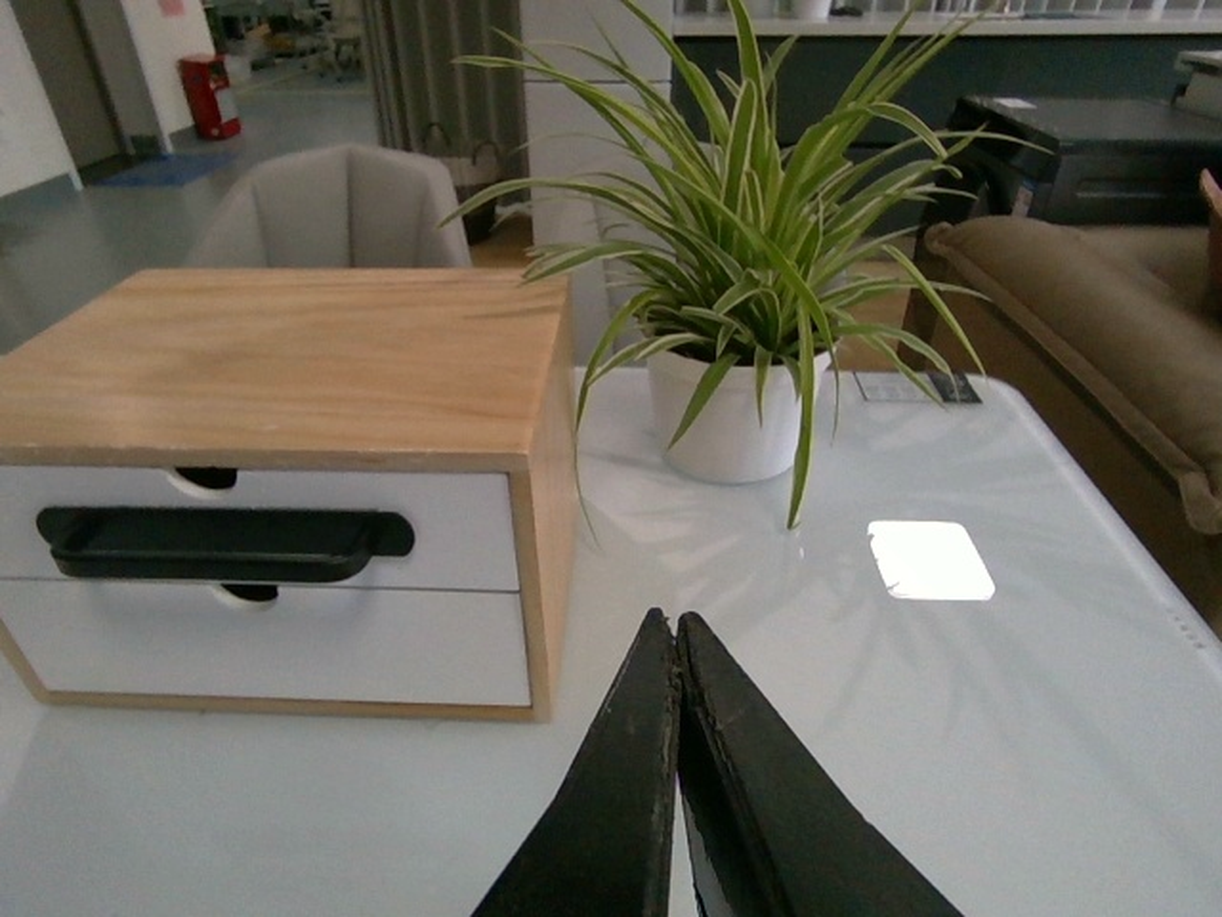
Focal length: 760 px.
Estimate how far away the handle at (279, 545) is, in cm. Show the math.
Actual span ≈ 18.8 cm
Opposite edges: (46, 542), (411, 547)
Span in the image = sqrt((411 - 46)^2 + (547 - 542)^2) = 365 px
Depth = focal length * actual span / span in the image = 760 * 18.8 / 365 = 39.1 cm
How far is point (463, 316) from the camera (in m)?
0.516
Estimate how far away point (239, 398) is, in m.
0.423
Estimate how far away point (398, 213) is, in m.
1.215
